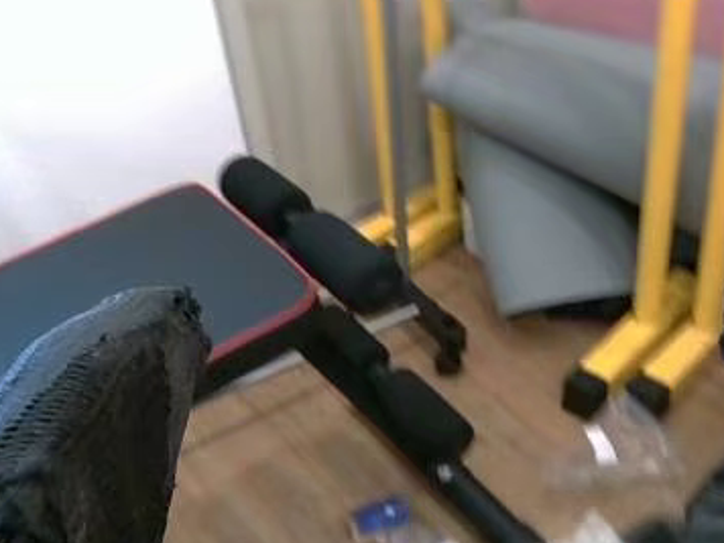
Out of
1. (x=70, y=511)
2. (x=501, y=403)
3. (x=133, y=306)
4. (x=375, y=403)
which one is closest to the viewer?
(x=70, y=511)

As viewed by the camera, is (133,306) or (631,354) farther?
(631,354)

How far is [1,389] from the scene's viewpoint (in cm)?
7.6

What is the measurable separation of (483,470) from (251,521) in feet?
1.011

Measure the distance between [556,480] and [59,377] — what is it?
40.98 inches

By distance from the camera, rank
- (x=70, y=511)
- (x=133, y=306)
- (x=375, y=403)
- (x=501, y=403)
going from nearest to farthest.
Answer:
(x=70, y=511), (x=133, y=306), (x=375, y=403), (x=501, y=403)

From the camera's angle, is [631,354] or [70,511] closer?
[70,511]

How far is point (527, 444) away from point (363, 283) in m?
0.495

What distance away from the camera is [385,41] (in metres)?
1.295

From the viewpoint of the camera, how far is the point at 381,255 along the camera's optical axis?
75.1 centimetres

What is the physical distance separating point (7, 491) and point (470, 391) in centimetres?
117.3

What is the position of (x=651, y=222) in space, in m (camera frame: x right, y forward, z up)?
(0.391, 1.100, 0.066)

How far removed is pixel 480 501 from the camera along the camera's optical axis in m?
1.010

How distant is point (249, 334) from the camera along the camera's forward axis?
2.289 ft

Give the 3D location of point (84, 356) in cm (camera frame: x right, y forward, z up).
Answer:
(-2.6, 7.9, -0.8)

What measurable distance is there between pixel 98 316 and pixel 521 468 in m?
1.062

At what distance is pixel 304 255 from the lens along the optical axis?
0.788 m

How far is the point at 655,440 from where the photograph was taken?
106.7 cm

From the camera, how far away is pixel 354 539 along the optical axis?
104.2 cm

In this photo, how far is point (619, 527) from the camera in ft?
3.274

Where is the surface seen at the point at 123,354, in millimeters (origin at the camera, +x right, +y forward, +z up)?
(-23, 82, -8)
